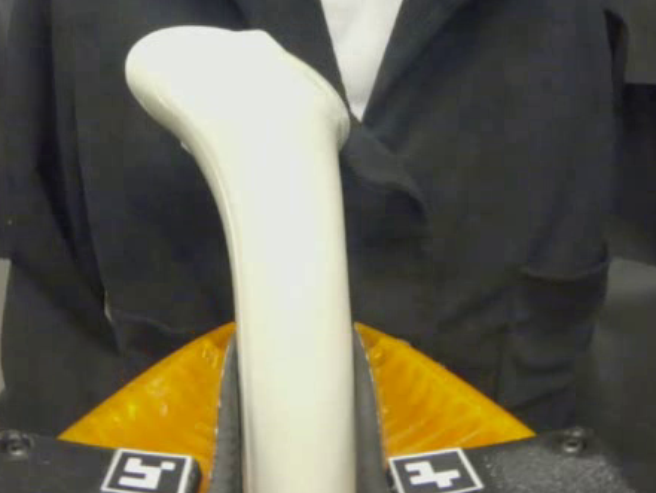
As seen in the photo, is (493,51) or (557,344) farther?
(557,344)

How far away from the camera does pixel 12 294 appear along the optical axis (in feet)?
1.06

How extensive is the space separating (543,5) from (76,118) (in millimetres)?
302

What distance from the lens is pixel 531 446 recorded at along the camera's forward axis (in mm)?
77

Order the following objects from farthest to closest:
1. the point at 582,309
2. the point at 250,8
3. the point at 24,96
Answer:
the point at 582,309, the point at 24,96, the point at 250,8

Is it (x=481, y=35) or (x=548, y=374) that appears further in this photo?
(x=548, y=374)

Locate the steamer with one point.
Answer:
(269, 236)

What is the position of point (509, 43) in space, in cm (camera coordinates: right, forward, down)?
(11.5, 25.6, -13.6)

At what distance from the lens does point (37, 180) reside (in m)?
0.26

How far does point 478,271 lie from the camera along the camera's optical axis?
298 millimetres

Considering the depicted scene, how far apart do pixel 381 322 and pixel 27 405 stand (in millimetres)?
261

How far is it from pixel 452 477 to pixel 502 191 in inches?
9.61

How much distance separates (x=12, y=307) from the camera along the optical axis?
0.32 meters

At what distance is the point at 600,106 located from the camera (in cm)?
28.8

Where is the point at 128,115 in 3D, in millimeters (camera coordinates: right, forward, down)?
(-104, 224, -74)

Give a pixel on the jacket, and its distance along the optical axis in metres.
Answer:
(499,103), 0.267 metres

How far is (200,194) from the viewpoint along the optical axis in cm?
23.8

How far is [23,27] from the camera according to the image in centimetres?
22.3

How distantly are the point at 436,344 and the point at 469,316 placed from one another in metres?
0.03
